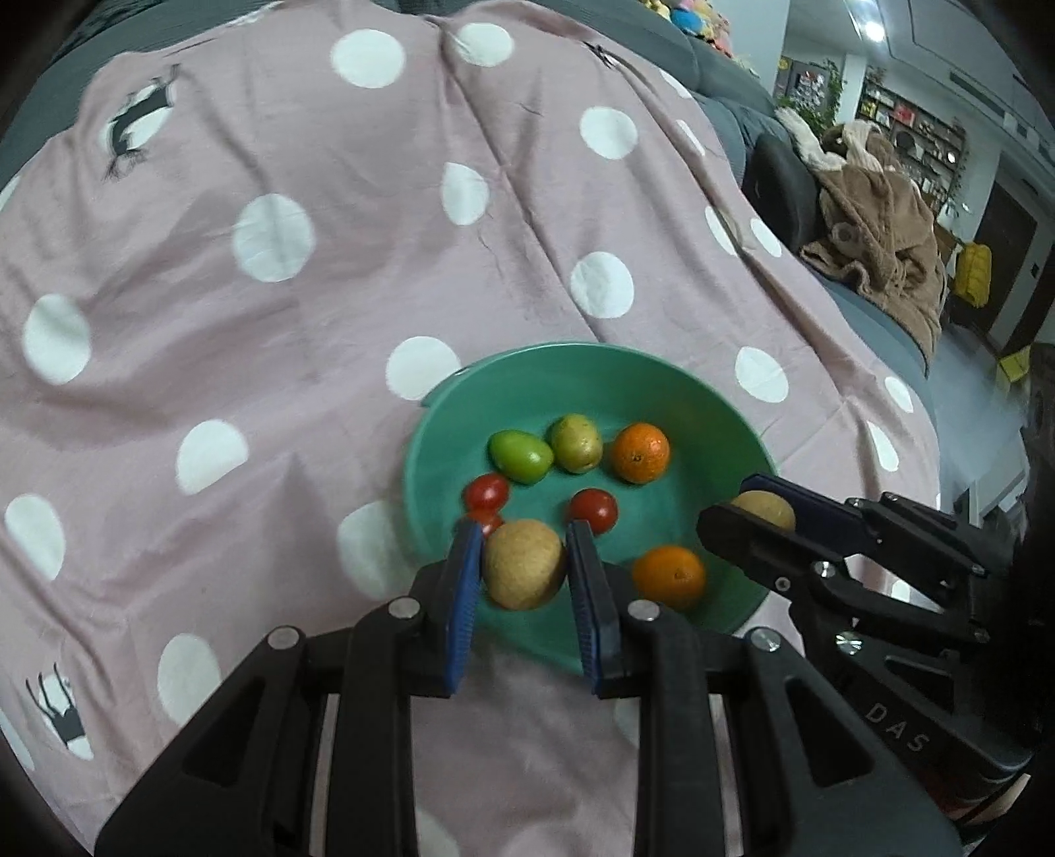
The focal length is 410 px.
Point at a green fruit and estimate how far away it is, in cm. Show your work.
Pixel: (520, 455)
Edges: (491, 436), (547, 474)
Span in pixels = √((547 − 491)² + (474 − 436)²) = 68 px
True span ≈ 4.5 cm
Depth = focal length × true span / span in pixels = 410 × 4.5 / 68 = 27.1 cm
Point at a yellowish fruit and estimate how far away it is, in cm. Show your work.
Pixel: (577, 443)
Edges: (567, 415), (585, 473)
Span in pixels = √((585 − 567)² + (473 − 415)²) = 61 px
True span ≈ 4.2 cm
Depth = focal length × true span / span in pixels = 410 × 4.2 / 61 = 28.2 cm
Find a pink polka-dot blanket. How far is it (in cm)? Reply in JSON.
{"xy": [329, 296], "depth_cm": 29.9}
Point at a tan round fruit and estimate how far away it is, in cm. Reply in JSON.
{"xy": [523, 572], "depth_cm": 10.4}
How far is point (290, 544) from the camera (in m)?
0.23
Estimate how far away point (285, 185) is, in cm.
22.2
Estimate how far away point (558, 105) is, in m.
0.33
